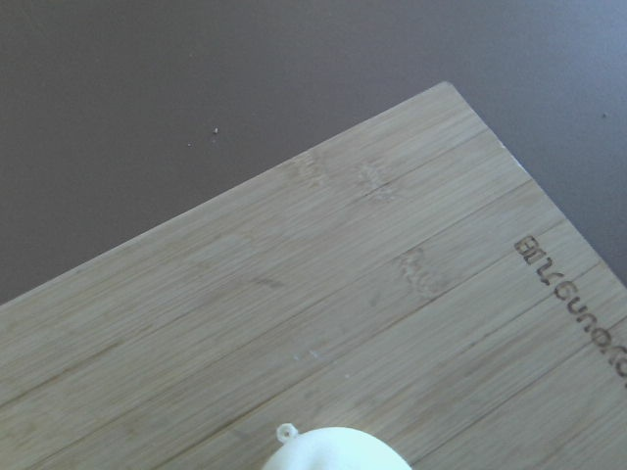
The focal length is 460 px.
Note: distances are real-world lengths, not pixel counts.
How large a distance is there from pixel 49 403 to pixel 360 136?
0.170 metres

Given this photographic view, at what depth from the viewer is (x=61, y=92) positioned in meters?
0.240

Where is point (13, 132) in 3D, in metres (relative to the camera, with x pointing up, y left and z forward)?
(0.054, 0.153, 0.231)

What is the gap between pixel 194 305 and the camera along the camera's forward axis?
0.186 metres

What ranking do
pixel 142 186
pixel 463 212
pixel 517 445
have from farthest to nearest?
1. pixel 142 186
2. pixel 463 212
3. pixel 517 445

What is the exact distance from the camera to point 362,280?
188mm

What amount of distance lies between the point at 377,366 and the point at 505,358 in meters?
0.050

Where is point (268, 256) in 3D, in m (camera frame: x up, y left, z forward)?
(-0.008, 0.019, 0.193)

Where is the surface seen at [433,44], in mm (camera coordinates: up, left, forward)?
(107, -66, 253)

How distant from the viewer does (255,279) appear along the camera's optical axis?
18.9 centimetres

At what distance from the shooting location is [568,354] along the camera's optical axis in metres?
0.178

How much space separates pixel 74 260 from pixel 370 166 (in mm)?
141

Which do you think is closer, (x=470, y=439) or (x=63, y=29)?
(x=470, y=439)

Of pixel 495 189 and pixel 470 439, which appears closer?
pixel 470 439

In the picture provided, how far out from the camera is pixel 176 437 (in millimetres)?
167

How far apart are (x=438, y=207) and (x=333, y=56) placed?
0.355 ft

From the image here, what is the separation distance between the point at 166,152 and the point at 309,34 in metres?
0.104

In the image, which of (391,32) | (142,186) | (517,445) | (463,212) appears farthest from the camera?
(391,32)

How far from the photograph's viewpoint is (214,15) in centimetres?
26.0

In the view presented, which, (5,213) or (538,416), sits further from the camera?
(5,213)

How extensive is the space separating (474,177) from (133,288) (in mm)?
156

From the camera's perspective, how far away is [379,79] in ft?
0.799

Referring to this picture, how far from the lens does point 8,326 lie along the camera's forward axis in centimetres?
18.3
